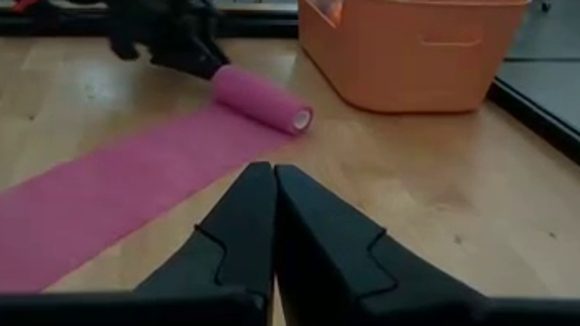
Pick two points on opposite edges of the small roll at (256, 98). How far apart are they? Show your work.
True size ≈ 10.3 cm
Edge pixels: (213, 78), (309, 123)
Size in the image = √((309 - 213)² + (123 - 78)²) = 106 px
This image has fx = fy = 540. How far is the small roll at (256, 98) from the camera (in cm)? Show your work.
Depth = focal length × true size / size in the image = 540 × 10.3 / 106 = 52.5 cm
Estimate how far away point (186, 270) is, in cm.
6.3
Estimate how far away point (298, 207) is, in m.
0.084
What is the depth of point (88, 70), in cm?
60.9
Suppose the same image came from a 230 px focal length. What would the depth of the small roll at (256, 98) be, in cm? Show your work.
Depth = focal length × true size / size in the image = 230 × 10.3 / 106 = 22.3 cm
